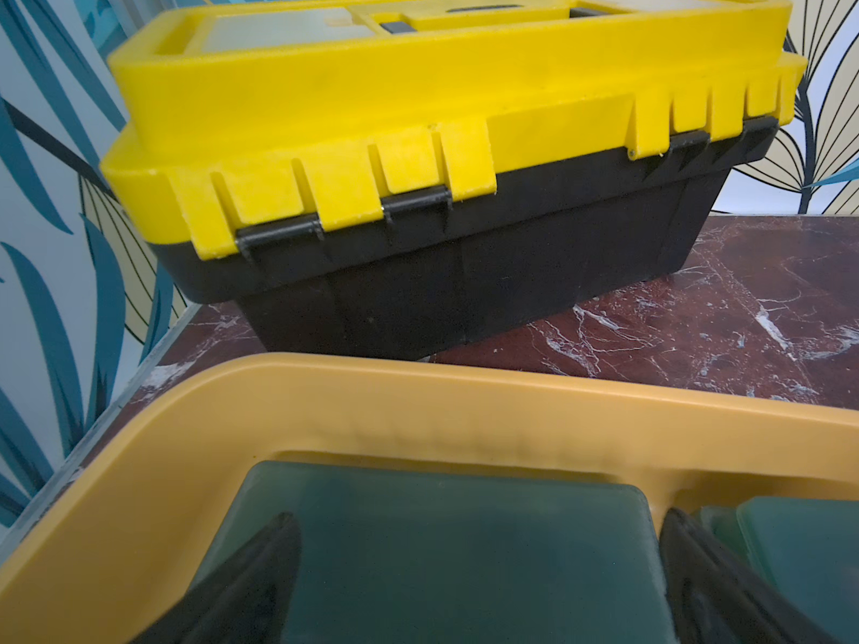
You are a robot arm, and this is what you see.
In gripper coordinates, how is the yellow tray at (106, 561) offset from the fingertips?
left by 143 millimetres, then down by 53 millimetres, then forward by 23 millimetres
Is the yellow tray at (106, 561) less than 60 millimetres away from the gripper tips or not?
nope
